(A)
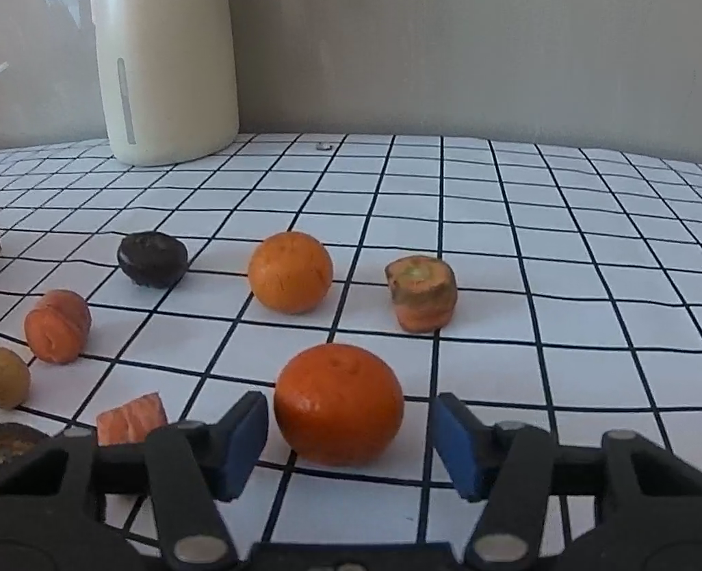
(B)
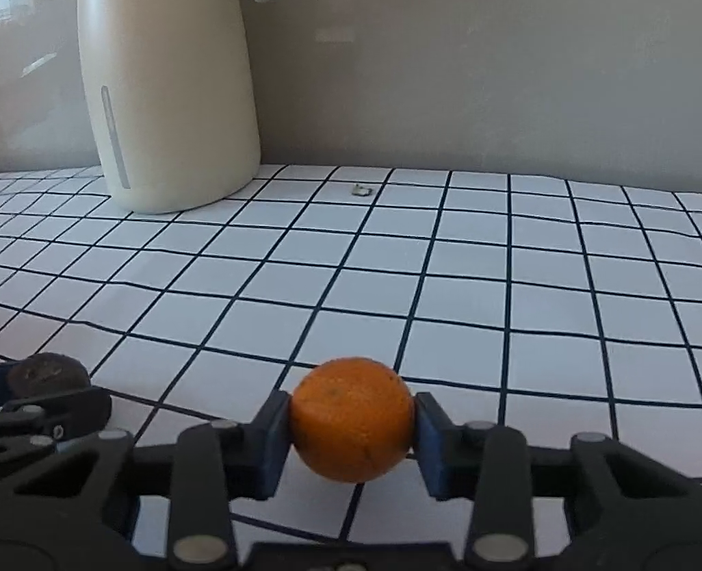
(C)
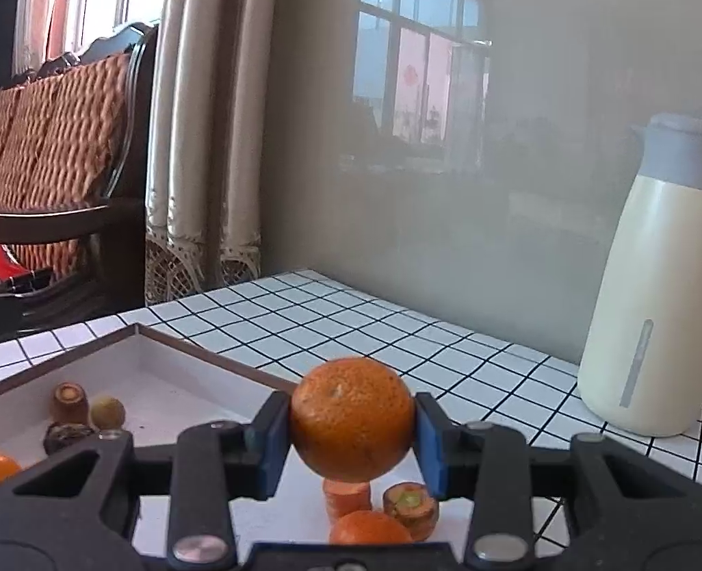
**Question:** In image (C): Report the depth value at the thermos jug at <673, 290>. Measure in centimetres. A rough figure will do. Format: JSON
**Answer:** {"value_cm": 35}

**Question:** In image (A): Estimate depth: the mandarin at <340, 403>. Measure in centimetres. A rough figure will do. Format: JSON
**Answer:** {"value_cm": 13}

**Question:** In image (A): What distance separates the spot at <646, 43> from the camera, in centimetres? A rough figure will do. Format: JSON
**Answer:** {"value_cm": 41}

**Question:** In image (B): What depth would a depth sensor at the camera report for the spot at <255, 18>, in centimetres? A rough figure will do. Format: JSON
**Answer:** {"value_cm": 38}

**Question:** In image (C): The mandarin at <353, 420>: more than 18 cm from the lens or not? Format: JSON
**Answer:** {"value": false}

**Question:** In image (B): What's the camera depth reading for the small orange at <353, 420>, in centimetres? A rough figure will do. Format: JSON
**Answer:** {"value_cm": 12}

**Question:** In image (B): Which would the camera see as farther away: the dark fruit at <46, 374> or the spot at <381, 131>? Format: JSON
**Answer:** {"value": "spot at <381, 131>"}

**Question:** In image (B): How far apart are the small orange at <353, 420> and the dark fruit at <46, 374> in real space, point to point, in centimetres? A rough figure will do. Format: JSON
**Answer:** {"value_cm": 14}

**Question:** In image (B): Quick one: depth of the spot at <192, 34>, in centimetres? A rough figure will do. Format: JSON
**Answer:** {"value_cm": 31}

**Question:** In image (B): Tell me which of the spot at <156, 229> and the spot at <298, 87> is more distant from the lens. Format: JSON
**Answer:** {"value": "spot at <298, 87>"}

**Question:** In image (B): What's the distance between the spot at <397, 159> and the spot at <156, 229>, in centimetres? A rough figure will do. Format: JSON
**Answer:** {"value_cm": 20}

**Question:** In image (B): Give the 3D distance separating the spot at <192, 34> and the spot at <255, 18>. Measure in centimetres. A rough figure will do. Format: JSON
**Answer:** {"value_cm": 10}

